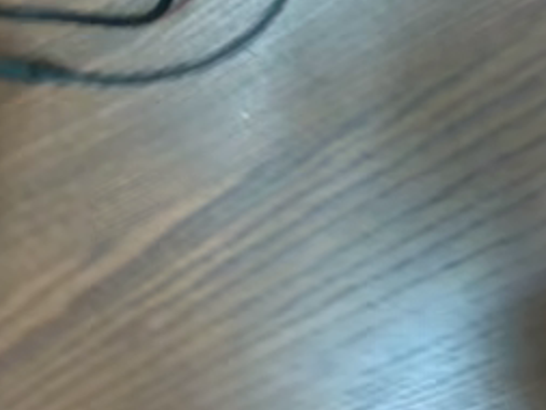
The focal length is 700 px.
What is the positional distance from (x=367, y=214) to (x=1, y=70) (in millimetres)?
173

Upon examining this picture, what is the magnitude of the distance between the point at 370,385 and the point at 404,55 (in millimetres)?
146

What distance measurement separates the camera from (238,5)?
0.279 meters

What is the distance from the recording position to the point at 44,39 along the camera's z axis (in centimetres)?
29.5

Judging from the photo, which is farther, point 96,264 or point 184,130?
point 96,264

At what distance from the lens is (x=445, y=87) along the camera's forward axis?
278mm

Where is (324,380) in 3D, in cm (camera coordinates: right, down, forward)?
(2.2, 7.8, 32.5)

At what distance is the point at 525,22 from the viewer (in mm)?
266

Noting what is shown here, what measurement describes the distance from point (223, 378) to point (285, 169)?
106mm

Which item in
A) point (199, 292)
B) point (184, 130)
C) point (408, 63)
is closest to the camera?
point (408, 63)

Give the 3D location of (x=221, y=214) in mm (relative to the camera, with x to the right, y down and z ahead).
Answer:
(-23, 4, 308)

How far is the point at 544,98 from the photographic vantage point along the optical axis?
0.274 m

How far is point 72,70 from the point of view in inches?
11.69

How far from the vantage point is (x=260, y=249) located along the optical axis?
12.21 inches

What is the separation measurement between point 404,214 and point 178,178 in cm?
9.8

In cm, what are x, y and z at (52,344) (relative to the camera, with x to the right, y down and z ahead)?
(-10.8, 6.7, 34.1)

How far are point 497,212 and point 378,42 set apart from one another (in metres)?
0.084

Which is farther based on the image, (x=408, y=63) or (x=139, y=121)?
(x=139, y=121)

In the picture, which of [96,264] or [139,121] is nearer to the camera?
[139,121]

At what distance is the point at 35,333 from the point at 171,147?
0.120 meters

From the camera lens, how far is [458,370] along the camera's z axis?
1.032 feet

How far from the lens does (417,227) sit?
0.976 feet

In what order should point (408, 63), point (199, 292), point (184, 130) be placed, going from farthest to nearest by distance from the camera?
point (199, 292) → point (184, 130) → point (408, 63)
